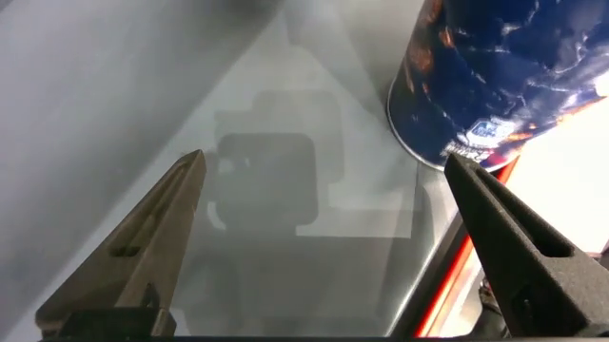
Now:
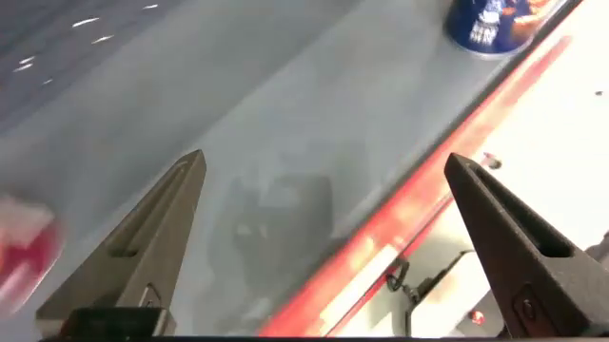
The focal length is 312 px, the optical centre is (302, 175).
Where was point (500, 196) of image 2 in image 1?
on the gripper
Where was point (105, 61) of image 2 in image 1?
out of view
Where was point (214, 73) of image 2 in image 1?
[31, 187]
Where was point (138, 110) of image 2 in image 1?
out of view
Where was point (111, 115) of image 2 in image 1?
out of view
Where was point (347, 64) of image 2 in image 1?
[252, 145]
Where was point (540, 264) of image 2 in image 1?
on the gripper
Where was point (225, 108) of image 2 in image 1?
[55, 258]
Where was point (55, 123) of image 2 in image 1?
out of view
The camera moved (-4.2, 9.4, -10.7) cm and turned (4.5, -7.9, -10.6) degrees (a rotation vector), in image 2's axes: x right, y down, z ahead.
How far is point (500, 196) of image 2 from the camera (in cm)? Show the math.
In image 1: it moves with the camera, so can't triangulate
Depth by eye ≈ 10.0 cm
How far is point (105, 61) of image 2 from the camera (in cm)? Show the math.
In image 1: out of view, so can't triangulate
Depth by eye ≈ 32.9 cm
